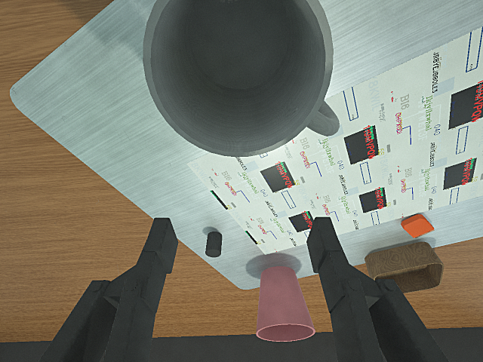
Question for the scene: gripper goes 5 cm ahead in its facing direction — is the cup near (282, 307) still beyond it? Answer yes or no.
No.

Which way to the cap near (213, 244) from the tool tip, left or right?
Left.

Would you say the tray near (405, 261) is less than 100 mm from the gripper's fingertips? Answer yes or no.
No.

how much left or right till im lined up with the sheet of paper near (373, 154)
13.8 cm right.

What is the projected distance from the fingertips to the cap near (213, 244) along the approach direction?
~8.9 cm.

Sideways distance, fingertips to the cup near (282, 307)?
6.0 cm right.

